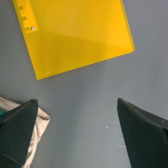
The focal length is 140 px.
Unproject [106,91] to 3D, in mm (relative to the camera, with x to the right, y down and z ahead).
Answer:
(55, 17, 337)

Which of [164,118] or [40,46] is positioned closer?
[40,46]

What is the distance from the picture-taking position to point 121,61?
0.335 meters

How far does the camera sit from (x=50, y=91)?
0.326 meters

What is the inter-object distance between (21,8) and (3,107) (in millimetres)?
233

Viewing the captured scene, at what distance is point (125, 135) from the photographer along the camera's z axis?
124 millimetres

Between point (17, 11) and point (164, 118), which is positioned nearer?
point (17, 11)

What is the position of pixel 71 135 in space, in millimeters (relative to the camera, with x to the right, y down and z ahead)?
(-30, 129, 336)

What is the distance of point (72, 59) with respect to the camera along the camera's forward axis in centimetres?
32.2

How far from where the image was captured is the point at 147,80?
34.2 centimetres

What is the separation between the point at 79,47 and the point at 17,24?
0.510ft

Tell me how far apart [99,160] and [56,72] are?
245 mm

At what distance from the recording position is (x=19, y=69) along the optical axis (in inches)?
12.50

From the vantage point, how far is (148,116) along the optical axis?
0.313 feet

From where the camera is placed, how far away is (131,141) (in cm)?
11.1

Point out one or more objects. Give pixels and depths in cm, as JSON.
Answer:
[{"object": "flat yellow sheet", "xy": [74, 35], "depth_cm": 31.9}]

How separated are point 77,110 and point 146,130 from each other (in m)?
0.256
